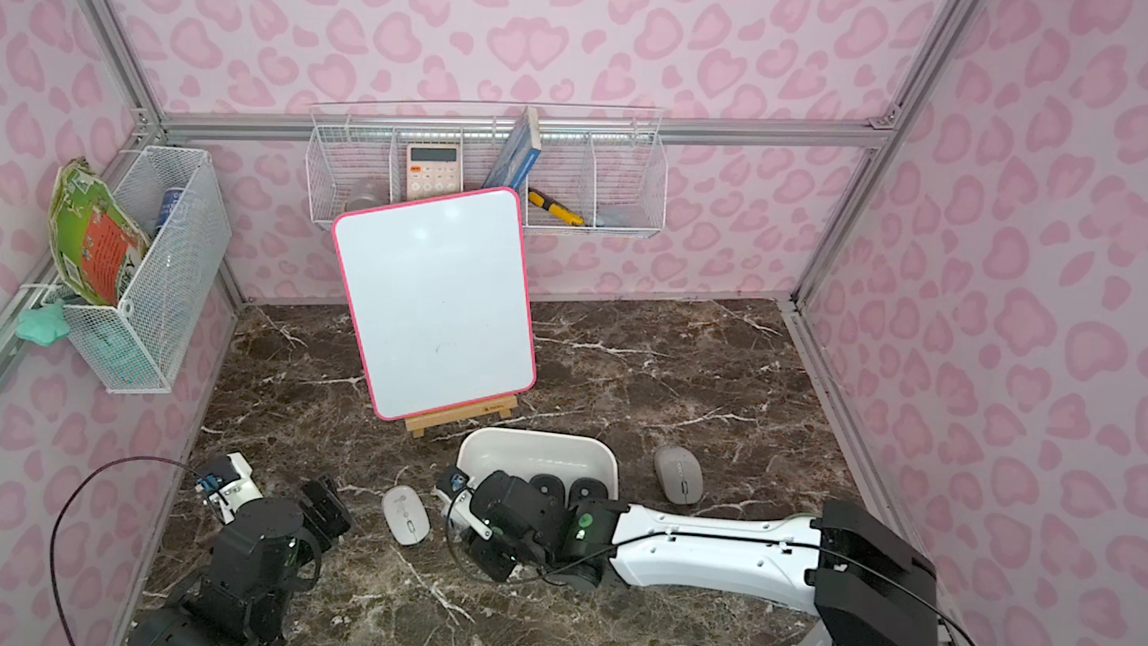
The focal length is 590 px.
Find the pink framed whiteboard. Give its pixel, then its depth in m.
(433, 330), 0.953 m
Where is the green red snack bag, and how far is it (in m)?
(96, 241), 0.756 m
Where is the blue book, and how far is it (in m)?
(517, 157), 0.892 m
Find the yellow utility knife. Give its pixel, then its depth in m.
(558, 210), 0.994 m
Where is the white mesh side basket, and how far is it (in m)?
(142, 344), 0.747 m
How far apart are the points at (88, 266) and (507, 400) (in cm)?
62.4
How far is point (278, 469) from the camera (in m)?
0.988
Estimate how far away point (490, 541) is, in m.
0.722
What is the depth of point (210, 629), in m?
0.475
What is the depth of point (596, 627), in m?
0.827
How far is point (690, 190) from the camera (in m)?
1.083
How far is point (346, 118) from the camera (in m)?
0.954
